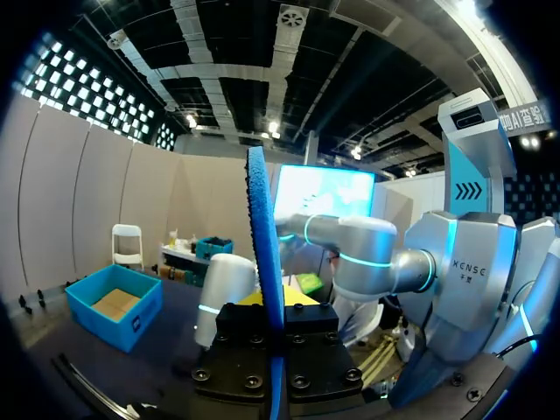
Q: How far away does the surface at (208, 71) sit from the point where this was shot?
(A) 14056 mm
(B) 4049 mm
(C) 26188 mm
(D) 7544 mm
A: B
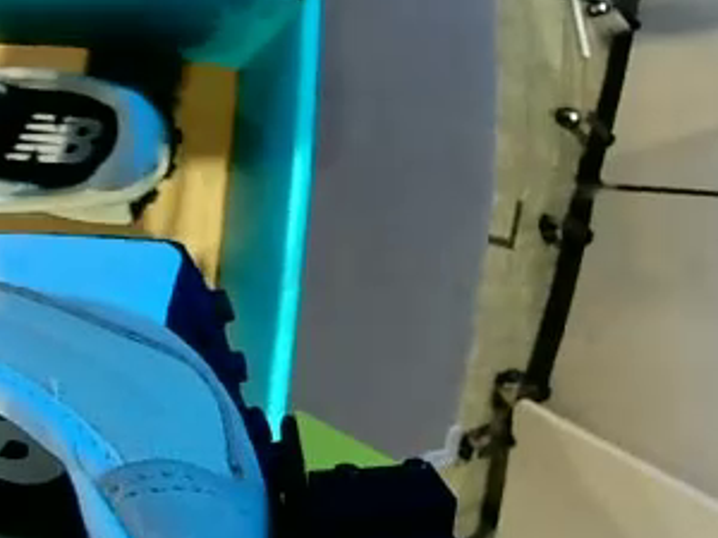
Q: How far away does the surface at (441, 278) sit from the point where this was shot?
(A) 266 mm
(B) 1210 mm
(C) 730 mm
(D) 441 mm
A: D
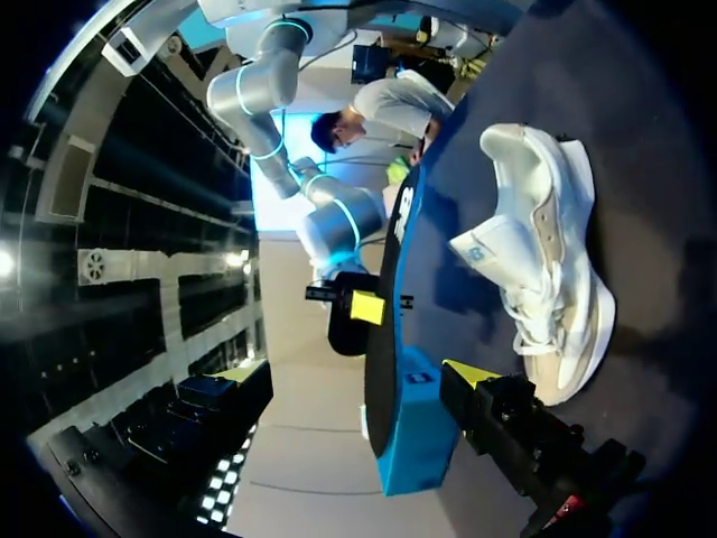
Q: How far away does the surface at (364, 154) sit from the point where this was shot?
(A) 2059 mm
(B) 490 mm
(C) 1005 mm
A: A
